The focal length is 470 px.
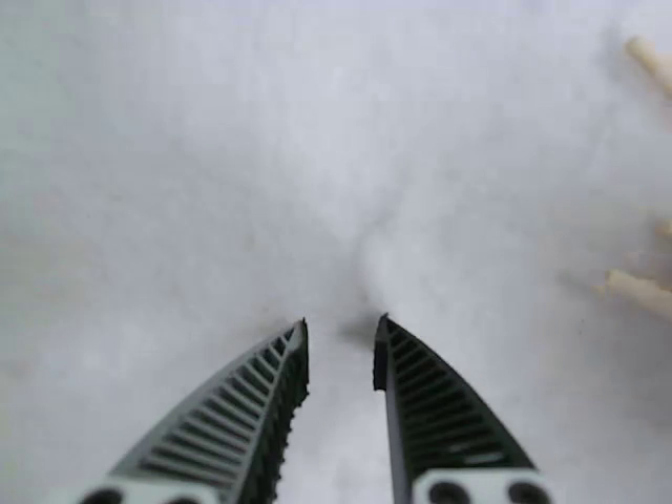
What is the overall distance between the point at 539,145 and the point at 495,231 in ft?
0.076

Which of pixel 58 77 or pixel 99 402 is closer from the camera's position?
pixel 58 77

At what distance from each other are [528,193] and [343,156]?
4.7cm

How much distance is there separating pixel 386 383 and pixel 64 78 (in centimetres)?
10.5

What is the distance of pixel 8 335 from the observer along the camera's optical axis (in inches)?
5.13

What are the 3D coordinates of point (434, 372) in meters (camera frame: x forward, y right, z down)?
(0.099, 0.020, 0.024)

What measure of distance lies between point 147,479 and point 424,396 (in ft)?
0.166

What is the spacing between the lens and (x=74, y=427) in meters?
0.137

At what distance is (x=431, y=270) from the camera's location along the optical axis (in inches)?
4.89

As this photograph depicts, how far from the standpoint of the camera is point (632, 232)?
12.1cm

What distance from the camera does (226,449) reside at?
84mm

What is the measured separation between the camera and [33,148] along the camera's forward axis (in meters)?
0.118

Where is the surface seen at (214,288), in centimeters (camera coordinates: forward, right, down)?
(12.6, -3.2, 0.9)

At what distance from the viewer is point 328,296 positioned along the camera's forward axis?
127 millimetres

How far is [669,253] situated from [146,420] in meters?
0.148

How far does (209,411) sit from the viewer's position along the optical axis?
0.091 meters

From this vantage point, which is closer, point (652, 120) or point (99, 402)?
point (652, 120)

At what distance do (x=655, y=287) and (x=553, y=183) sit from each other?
0.127 feet

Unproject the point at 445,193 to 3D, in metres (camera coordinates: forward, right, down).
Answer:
(0.119, 0.028, -0.016)

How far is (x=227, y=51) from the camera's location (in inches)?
4.40
